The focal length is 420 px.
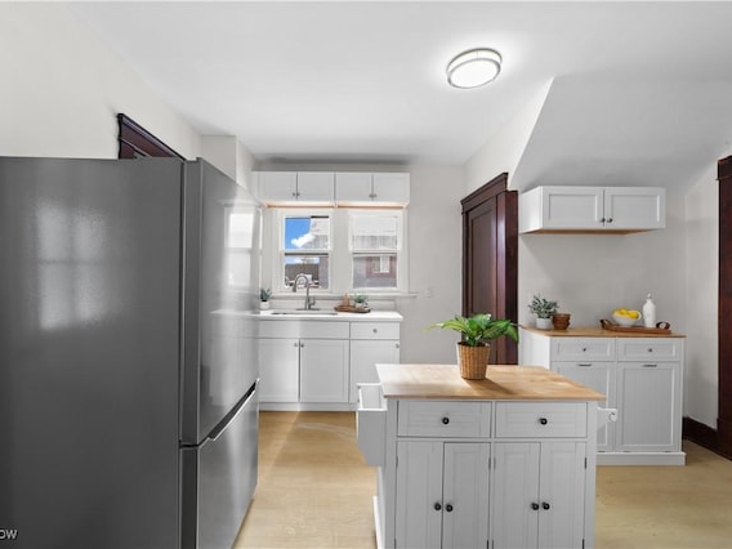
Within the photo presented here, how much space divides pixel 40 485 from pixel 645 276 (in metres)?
4.02

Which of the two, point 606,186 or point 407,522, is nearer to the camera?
point 407,522

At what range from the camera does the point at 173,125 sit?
9.72ft

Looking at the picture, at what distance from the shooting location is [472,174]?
425 centimetres

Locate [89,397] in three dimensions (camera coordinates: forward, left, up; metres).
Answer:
(1.39, 0.92, -0.41)

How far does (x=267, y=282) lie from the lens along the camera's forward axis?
445 centimetres

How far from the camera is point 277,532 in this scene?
2.10m

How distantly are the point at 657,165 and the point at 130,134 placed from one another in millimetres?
3643

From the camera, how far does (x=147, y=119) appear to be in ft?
8.48

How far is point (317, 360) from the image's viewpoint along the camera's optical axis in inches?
153

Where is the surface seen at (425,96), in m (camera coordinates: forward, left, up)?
(2.72, -0.38, 1.15)

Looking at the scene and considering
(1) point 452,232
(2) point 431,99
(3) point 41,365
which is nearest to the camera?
(3) point 41,365

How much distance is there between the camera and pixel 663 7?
5.99 feet

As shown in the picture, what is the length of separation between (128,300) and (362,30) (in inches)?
62.1

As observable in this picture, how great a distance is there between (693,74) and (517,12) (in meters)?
1.39

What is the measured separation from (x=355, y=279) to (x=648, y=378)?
2.72 m

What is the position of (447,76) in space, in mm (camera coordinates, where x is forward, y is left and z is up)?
(2402, -463, 1122)

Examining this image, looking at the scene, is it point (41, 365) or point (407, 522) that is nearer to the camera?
point (41, 365)

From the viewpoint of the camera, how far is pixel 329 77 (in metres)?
2.46

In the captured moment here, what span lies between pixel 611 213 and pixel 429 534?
252 cm

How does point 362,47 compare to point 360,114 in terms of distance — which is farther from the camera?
point 360,114

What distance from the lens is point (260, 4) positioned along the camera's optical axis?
5.93ft

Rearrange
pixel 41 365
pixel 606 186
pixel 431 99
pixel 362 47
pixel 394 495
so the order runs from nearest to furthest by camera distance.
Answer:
1. pixel 41 365
2. pixel 394 495
3. pixel 362 47
4. pixel 431 99
5. pixel 606 186
